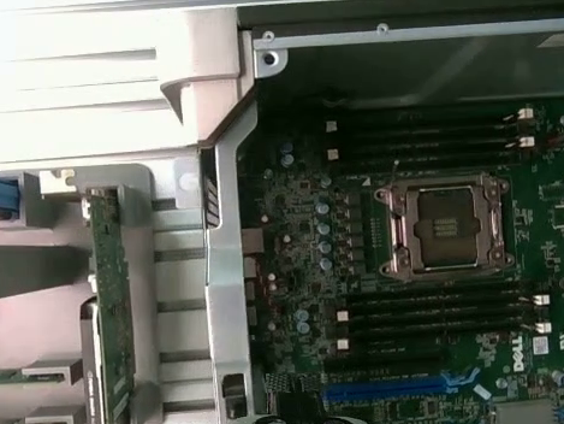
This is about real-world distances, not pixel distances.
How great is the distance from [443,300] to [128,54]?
0.31m

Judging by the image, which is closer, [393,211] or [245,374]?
[245,374]

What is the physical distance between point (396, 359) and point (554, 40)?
0.743ft

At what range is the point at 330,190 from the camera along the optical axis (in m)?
0.36

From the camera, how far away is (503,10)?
23.0 centimetres

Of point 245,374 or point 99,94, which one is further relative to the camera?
point 99,94

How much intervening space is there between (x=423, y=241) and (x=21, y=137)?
321mm

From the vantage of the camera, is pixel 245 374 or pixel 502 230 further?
pixel 502 230

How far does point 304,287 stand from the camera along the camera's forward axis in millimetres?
353

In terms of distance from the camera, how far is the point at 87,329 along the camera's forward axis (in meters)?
0.28

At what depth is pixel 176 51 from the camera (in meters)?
0.21

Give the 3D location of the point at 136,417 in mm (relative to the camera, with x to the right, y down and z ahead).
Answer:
(-102, 143, 318)

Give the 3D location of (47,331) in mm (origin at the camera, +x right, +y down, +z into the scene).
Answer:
(-179, 91, 349)

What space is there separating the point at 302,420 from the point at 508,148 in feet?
1.03

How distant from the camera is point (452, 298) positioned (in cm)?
35.6

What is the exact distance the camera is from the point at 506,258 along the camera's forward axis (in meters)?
0.36

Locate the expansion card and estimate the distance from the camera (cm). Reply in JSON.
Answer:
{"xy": [111, 299], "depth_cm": 29.9}

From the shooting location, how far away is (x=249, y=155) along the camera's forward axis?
0.36 m
